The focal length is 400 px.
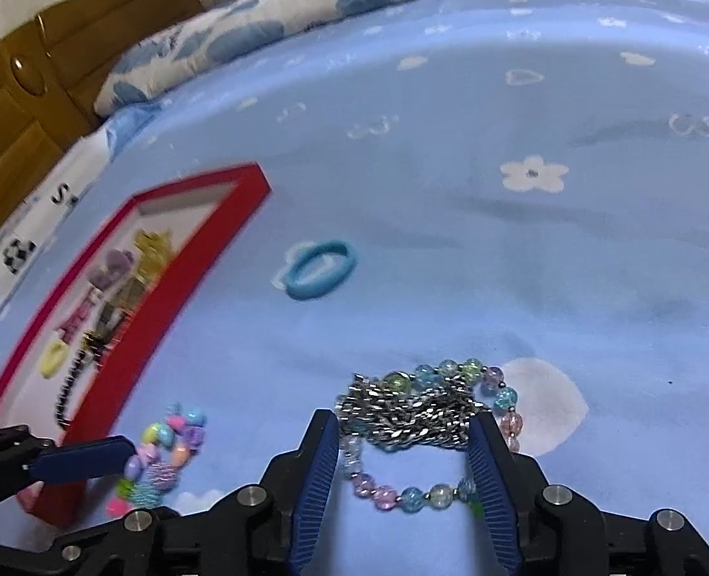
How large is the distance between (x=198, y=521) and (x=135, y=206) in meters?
0.404

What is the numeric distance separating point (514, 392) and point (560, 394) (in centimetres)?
1.6

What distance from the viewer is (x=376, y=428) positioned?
136mm

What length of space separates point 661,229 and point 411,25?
1.780 ft

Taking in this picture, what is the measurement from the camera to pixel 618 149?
192 millimetres

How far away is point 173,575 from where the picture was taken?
62 mm

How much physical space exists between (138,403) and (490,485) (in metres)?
0.190

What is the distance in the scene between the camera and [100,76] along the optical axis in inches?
37.43

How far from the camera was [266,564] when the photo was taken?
62 mm

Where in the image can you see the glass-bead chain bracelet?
(425, 412)

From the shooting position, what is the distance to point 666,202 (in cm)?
15.4

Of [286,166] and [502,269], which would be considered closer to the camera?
[502,269]

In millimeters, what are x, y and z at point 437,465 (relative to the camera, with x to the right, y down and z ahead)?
(27, 59, 120)

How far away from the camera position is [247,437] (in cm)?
15.4

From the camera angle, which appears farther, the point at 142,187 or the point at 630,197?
the point at 142,187

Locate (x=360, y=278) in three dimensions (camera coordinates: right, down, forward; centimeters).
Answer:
(0.3, -0.5, 19.4)

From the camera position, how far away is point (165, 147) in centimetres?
53.4

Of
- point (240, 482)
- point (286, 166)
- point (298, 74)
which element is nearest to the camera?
point (240, 482)
